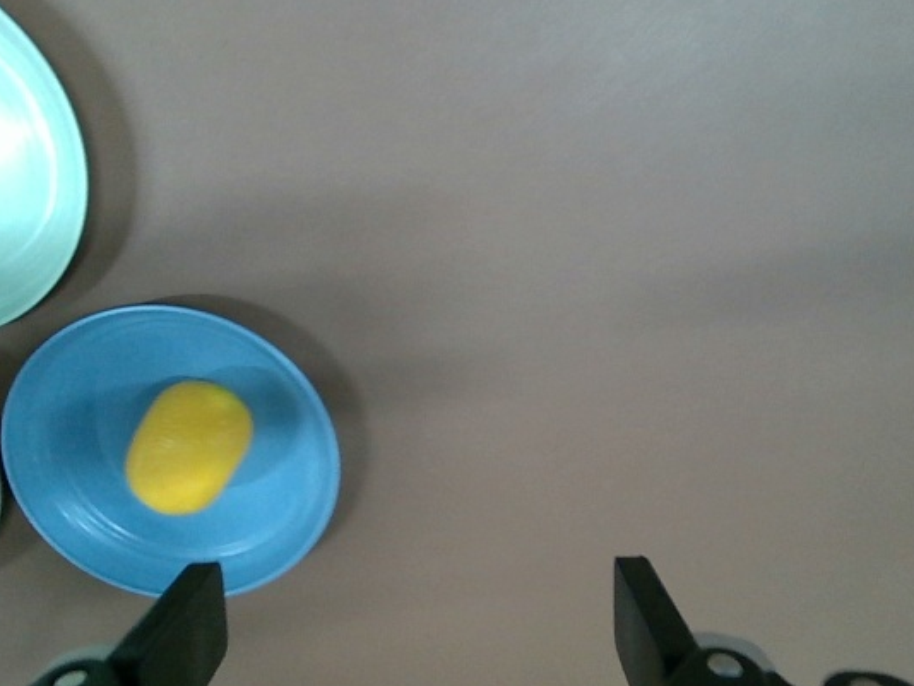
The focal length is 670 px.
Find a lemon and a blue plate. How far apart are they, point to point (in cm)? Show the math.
Lemon: at (189, 447), depth ~ 36.2 cm
Blue plate: at (76, 505), depth ~ 42.3 cm
Difference across the image ~ 11.1 cm
Depth difference = 42.3 - 36.2 = 6.1 cm
Straight-line distance = sqrt(difference across the image**2 + depth difference**2) = sqrt(11.1**2 + 6.1**2) = 12.7 cm
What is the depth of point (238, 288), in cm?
38.8
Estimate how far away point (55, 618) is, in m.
0.459
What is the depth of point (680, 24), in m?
0.347
